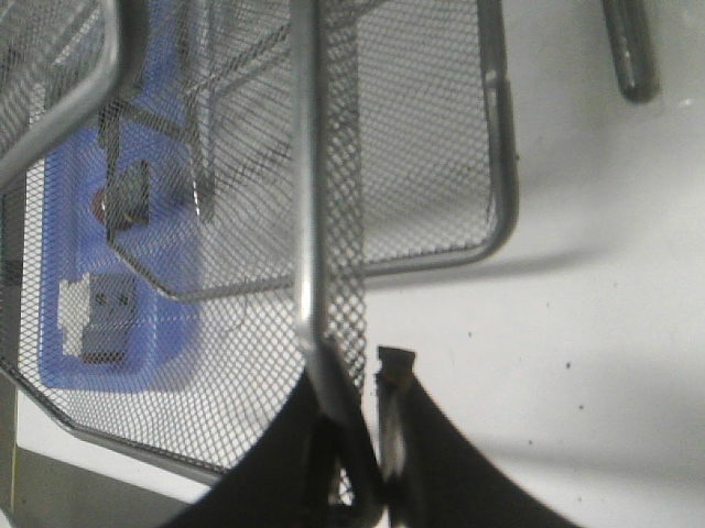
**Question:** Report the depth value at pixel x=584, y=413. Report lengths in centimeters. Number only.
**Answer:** 18.8

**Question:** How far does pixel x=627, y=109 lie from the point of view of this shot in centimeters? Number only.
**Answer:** 18.7

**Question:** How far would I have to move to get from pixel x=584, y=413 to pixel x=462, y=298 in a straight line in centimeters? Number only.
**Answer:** 6.2

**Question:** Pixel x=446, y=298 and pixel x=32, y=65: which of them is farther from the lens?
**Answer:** pixel x=446, y=298

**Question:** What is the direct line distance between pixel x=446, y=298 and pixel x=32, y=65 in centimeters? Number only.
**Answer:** 17.7

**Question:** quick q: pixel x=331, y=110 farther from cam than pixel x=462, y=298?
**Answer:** No

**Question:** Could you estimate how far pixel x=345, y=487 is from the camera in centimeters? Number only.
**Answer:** 9.5

